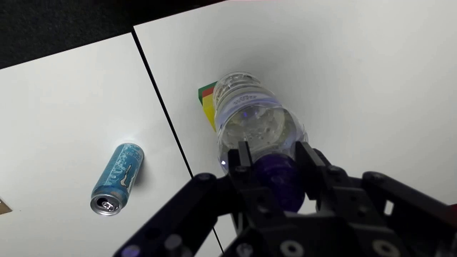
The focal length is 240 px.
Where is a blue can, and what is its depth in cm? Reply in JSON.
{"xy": [117, 178], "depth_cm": 46.2}
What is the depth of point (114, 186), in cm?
44.5
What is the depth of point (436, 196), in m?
0.760
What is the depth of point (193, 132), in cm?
57.3
